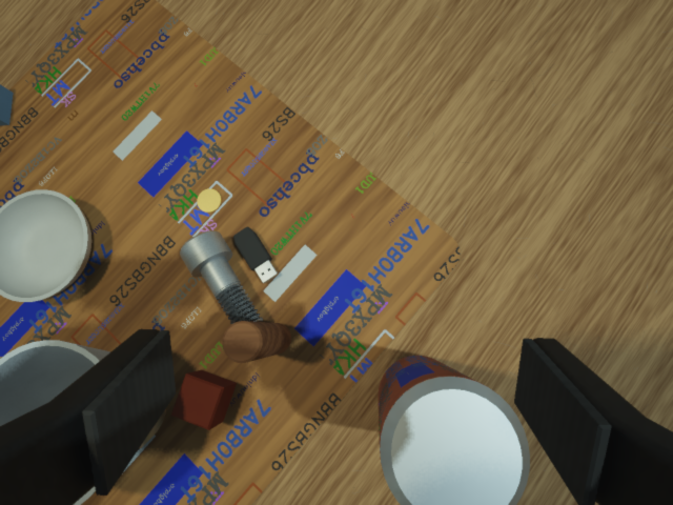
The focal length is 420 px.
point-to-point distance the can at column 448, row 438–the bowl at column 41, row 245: 32.0 centimetres
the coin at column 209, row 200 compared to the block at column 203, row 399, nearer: The block
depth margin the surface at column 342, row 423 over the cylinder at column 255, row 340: 6.4 centimetres
